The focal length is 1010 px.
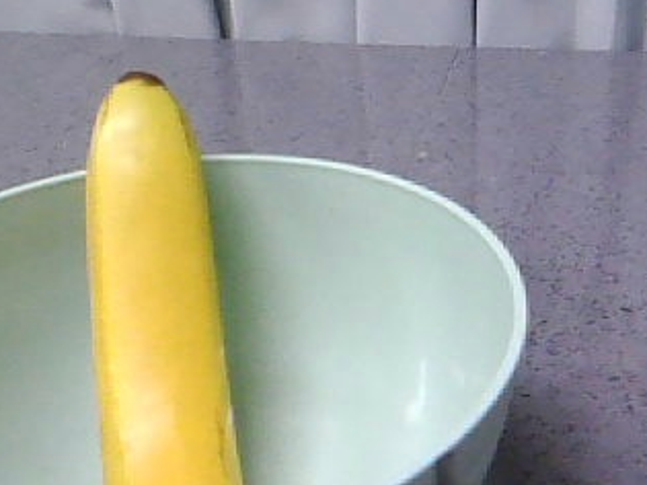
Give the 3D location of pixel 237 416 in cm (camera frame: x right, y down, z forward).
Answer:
(-3.1, 6.2, 36.2)

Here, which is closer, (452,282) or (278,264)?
(452,282)

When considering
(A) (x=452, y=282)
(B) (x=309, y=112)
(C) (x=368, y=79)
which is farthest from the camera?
(C) (x=368, y=79)

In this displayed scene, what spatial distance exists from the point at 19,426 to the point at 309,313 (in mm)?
104

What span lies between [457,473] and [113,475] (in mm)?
110

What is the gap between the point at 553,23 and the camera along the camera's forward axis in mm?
739

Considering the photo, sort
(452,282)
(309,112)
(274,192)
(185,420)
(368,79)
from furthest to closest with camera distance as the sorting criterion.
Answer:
(368,79) → (309,112) → (274,192) → (452,282) → (185,420)

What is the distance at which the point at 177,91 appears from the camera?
71.1 centimetres

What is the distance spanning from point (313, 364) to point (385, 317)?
0.037 meters

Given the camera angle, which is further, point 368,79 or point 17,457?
point 368,79

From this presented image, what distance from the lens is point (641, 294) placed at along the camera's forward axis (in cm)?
44.5

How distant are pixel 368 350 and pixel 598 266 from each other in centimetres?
16.4

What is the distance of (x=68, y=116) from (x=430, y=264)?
1.361ft

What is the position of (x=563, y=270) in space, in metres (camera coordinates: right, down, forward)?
(0.113, 0.013, 0.470)

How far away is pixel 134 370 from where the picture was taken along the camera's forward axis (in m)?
0.303

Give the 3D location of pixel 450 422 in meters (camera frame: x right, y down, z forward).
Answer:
(0.040, 0.056, 0.313)

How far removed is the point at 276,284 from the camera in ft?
1.215

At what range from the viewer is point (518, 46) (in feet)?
2.464

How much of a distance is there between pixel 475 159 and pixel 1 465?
341 millimetres

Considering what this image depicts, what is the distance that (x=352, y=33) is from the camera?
30.81 inches

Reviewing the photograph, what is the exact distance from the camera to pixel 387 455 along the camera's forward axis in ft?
1.106

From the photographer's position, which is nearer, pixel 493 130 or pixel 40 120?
pixel 493 130

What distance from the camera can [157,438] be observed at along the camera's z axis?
11.41 inches
